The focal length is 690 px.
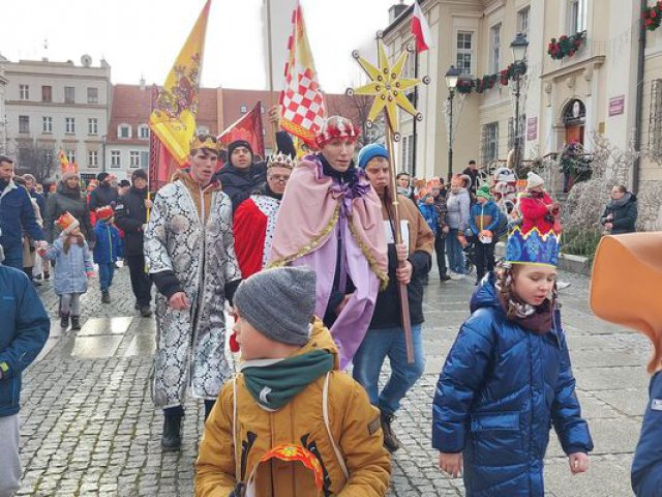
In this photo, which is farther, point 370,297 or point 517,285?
point 370,297

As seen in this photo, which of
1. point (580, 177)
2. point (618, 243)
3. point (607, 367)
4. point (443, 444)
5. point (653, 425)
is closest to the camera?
point (618, 243)

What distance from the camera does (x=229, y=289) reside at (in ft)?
15.0

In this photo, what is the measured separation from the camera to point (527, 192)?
3033 mm

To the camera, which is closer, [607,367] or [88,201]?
[607,367]

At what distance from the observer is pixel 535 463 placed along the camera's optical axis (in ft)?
8.98

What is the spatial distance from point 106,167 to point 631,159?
67.5 metres

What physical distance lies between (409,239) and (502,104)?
972 inches

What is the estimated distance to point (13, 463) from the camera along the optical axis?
328 cm

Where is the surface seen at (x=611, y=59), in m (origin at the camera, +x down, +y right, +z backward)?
(-5.11, 7.60, -18.70)

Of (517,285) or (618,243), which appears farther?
(517,285)

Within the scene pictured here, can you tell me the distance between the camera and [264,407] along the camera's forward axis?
213 cm

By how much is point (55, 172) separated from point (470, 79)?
53.3 metres

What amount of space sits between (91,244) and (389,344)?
450 inches

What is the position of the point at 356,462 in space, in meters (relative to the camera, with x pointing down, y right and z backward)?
(0.68, 0.08, -2.19)

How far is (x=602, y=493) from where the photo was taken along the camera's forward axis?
380 centimetres

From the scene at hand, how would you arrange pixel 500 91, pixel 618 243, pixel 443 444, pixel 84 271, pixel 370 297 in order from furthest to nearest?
pixel 500 91
pixel 84 271
pixel 370 297
pixel 443 444
pixel 618 243

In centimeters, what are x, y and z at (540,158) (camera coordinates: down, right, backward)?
(-242, 567, -1870)

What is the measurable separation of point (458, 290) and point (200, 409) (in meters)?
6.92

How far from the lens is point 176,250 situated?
4461 mm

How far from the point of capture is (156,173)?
8.38 m

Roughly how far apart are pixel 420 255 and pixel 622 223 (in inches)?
344

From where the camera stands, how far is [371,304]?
392 cm
